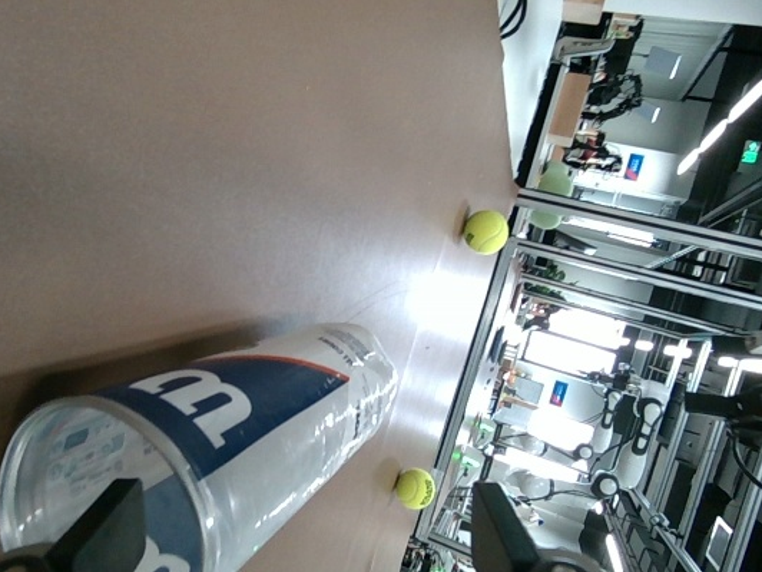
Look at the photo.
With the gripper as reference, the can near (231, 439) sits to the left.
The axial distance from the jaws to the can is 0.6 inches.
